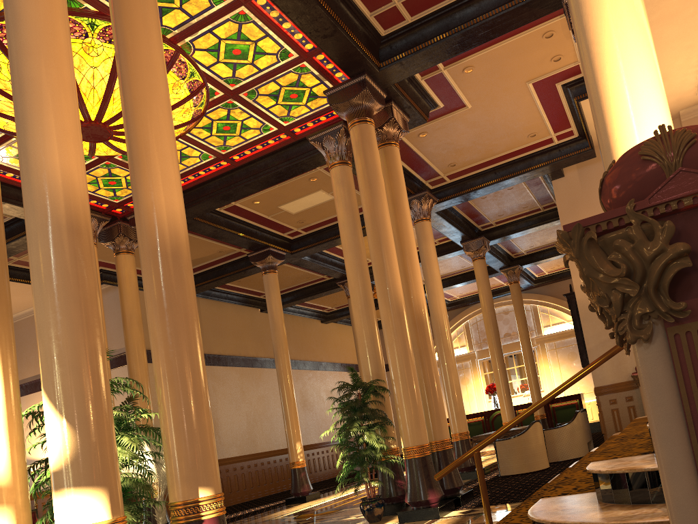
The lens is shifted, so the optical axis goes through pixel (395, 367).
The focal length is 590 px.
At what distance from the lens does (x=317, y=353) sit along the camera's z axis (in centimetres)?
2235

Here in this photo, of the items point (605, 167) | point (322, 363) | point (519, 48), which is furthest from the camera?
point (322, 363)

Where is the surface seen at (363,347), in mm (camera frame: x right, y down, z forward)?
(-481, -299, 8834)

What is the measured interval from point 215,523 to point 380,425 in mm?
4174

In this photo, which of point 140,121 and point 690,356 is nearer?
point 690,356

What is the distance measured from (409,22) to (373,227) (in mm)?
2562

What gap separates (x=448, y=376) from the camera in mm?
11881

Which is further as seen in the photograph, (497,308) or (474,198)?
(497,308)

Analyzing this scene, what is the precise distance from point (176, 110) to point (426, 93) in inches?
145

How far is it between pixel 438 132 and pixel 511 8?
11.0 feet

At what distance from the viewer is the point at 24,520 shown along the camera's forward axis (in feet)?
12.1

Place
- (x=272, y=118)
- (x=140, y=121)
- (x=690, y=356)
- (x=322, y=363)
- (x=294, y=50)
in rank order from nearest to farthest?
(x=690, y=356) → (x=140, y=121) → (x=294, y=50) → (x=272, y=118) → (x=322, y=363)

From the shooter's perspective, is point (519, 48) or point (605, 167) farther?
point (519, 48)

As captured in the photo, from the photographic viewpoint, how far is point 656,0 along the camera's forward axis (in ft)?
26.7

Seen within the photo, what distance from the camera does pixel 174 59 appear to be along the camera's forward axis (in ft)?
23.4

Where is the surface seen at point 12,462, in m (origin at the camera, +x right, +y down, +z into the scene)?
(-2.38, 0.59, 3.70)

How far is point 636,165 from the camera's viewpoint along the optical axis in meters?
1.20

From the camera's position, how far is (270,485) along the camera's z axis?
1831 centimetres

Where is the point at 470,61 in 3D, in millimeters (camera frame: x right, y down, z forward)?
(1024, -4426, 8583)

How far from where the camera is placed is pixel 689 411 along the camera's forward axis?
44.6 inches

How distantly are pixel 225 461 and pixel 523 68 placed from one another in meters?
12.4

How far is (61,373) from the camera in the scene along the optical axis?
10.8 ft

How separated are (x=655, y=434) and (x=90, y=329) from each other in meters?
3.23
